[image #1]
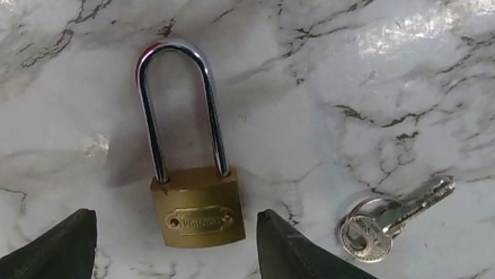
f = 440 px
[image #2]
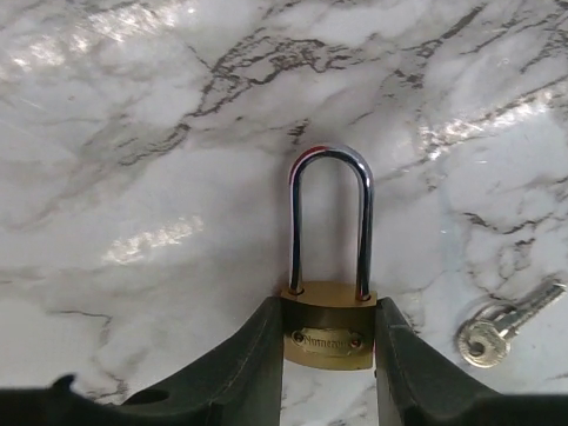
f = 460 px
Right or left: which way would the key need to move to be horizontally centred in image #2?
left
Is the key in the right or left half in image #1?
right
